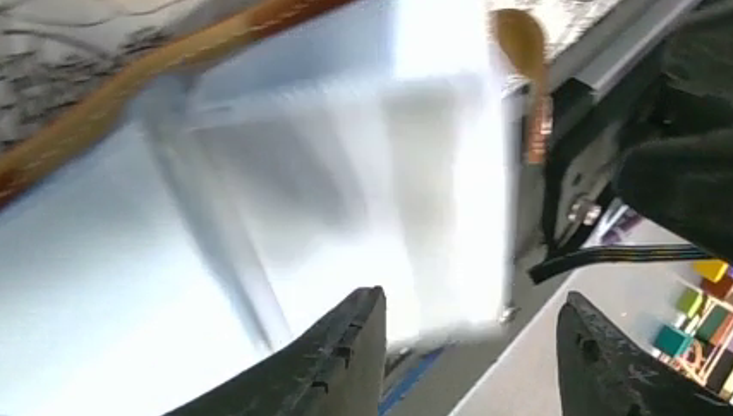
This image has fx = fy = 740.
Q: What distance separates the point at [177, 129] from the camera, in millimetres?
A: about 132 millimetres
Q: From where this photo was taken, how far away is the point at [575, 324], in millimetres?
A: about 118 millimetres
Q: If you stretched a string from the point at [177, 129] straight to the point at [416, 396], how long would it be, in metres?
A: about 0.183 metres
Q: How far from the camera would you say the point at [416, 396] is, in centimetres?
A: about 28.5 centimetres
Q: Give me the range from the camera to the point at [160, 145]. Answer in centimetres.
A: about 13.2 centimetres
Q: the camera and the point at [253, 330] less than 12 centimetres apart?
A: no
